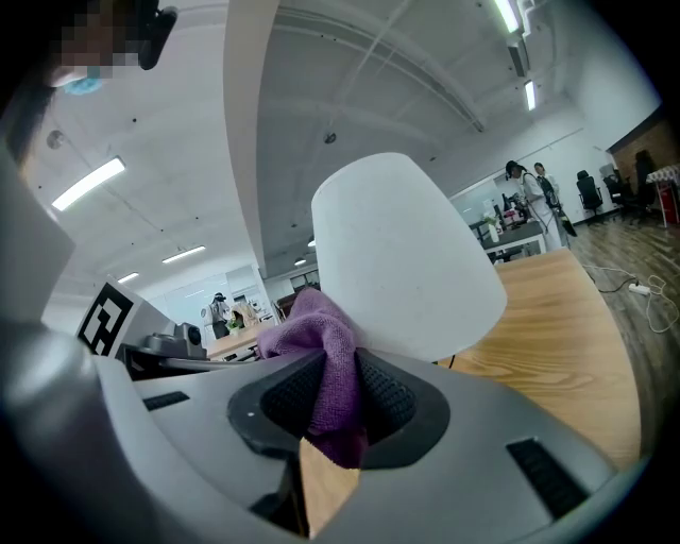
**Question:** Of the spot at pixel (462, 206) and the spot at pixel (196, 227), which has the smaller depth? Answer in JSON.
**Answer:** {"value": "spot at pixel (196, 227)"}

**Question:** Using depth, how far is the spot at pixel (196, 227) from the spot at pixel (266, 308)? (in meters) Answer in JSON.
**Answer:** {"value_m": 3.44}

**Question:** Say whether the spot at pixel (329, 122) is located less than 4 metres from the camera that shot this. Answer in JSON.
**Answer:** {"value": true}

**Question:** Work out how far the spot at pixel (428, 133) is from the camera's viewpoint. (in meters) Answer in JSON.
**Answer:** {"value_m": 3.14}

